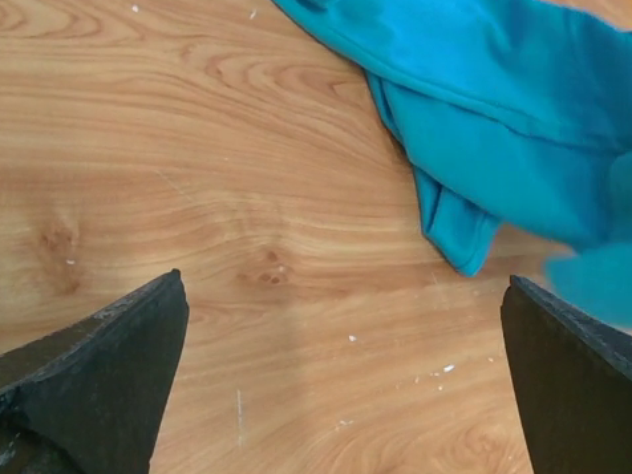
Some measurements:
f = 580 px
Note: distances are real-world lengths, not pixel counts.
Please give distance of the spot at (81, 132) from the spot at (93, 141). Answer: 0.6 cm
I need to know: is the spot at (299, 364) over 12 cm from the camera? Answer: Yes
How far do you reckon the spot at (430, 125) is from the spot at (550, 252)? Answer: 15.1 cm
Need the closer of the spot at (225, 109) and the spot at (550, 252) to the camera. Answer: The spot at (225, 109)
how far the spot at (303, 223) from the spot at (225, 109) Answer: 6.6 cm
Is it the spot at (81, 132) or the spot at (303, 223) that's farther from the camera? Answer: The spot at (303, 223)
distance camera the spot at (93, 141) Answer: 23.3 cm
